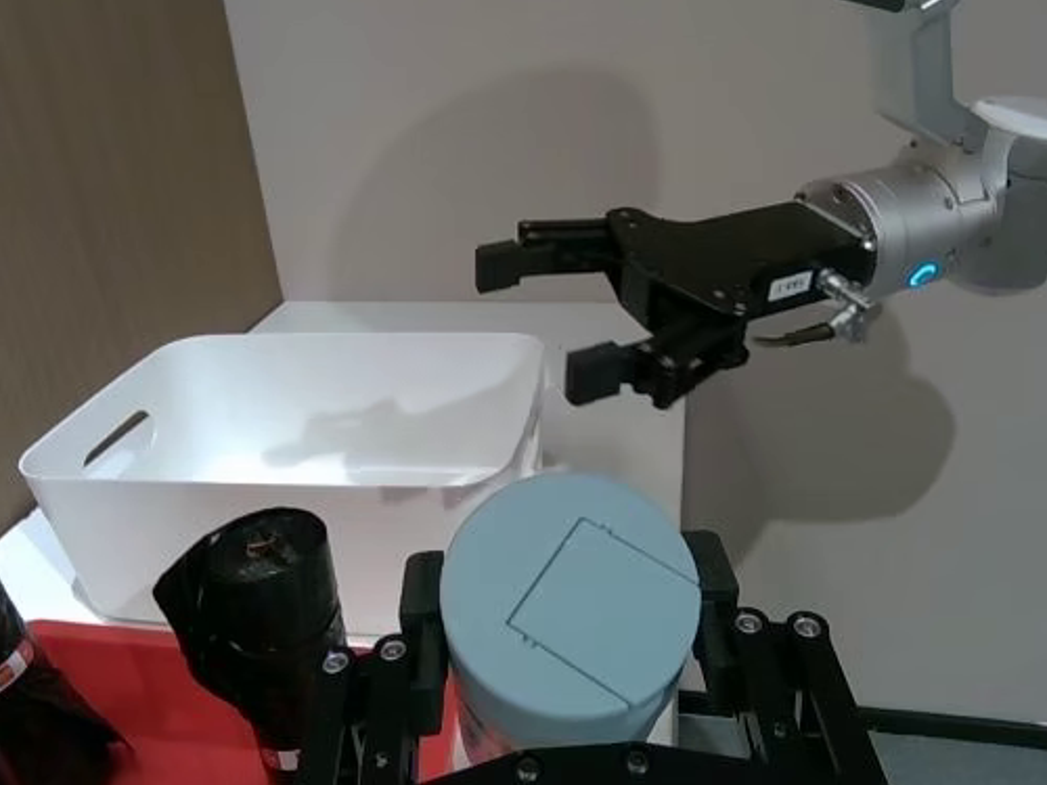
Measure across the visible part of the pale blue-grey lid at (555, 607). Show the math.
Actual size ≈ 4.9 cm
Edges: (443, 615), (700, 598)
Apparent size = sqrt((700 - 443)^2 + (615 - 598)^2) = 258 px
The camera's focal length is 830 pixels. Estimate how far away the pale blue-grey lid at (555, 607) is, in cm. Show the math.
Depth = focal length * actual size / apparent size = 830 * 4.9 / 258 = 15.8 cm
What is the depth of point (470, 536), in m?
0.164
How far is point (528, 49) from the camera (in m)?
0.847
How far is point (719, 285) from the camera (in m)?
0.302
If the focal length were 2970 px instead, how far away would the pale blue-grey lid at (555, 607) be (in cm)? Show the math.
Depth = focal length * actual size / apparent size = 2970 * 4.9 / 258 = 56.4 cm
